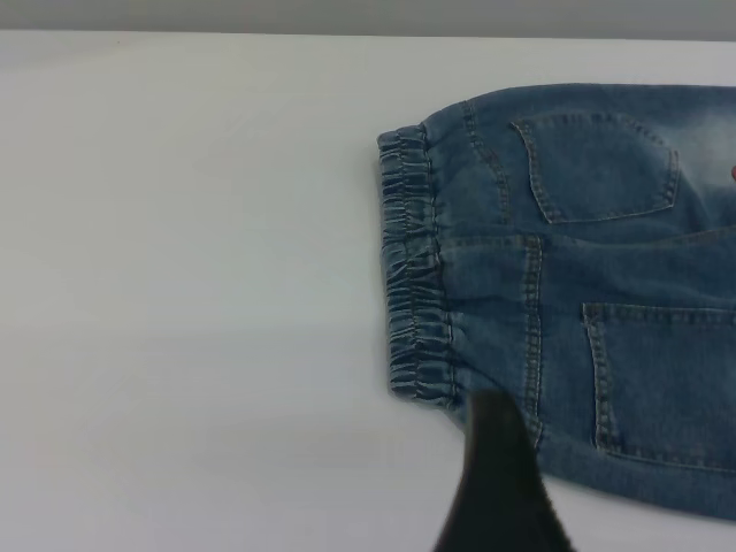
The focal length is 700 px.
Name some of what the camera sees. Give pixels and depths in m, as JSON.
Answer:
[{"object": "waistband", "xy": [411, 263], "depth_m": 0.515}]

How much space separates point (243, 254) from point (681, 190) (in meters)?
0.363

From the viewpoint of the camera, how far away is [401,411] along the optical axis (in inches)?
18.55

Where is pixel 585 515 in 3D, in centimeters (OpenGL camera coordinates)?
(13.3, -14.6, -44.9)

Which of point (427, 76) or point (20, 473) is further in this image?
point (427, 76)

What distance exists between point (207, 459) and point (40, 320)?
0.530 feet

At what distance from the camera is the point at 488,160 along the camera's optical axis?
58.6cm

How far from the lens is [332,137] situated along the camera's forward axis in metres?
0.625

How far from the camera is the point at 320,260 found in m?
0.538

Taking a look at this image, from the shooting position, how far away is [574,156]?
60.6 cm

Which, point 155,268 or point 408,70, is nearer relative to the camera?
point 155,268

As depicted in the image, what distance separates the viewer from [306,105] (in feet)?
2.135

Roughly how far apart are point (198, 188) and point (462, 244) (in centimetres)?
22.2

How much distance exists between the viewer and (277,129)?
0.627 metres

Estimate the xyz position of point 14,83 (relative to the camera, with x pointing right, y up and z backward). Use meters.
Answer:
(-0.329, 0.184, -0.648)

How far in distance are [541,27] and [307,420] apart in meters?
0.531

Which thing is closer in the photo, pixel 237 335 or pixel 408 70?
pixel 237 335

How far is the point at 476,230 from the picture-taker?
0.527m
